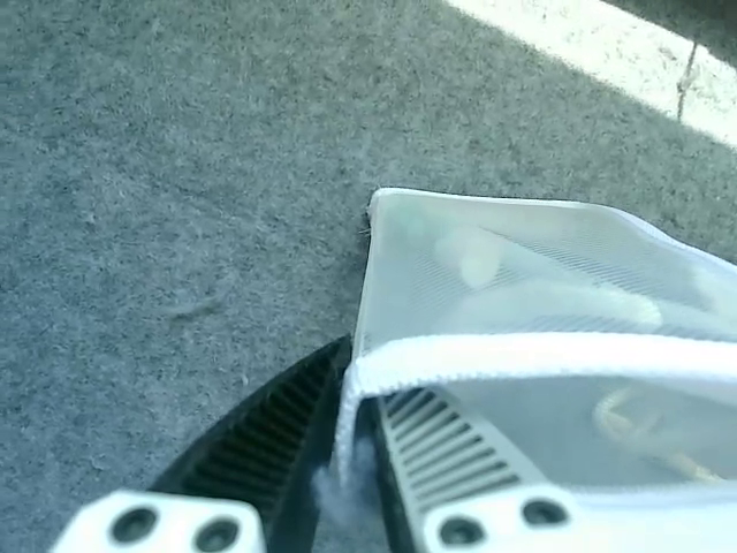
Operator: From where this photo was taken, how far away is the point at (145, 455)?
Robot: 283 mm from the camera.
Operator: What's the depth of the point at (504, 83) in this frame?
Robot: Close to 301 mm.
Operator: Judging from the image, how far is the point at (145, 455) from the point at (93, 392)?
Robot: approx 44 mm
